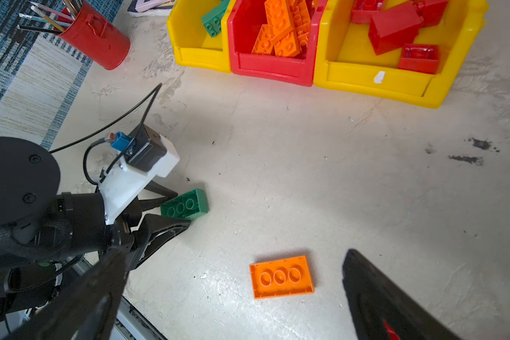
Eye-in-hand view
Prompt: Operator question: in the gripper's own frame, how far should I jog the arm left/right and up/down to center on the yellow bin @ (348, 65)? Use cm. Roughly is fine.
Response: right 12 centimetres, then up 5 centimetres

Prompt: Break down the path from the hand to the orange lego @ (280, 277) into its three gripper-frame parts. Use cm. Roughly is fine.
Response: right 5 centimetres, then down 14 centimetres, then forward 9 centimetres

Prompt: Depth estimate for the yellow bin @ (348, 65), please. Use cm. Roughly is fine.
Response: 24 centimetres

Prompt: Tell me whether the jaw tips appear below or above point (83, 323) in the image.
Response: above

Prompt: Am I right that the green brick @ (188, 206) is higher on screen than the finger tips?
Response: yes

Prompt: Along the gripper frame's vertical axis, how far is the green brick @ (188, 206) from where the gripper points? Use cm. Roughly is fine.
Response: down 12 centimetres

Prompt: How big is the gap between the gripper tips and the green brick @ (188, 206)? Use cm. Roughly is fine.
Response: 22 centimetres

